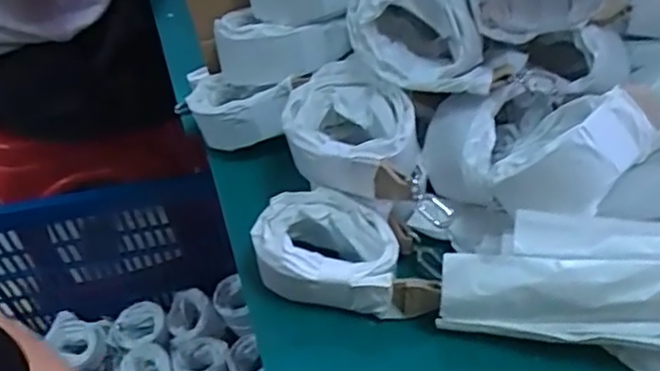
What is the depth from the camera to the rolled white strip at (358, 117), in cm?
49.6
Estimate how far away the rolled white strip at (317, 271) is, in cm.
47.5
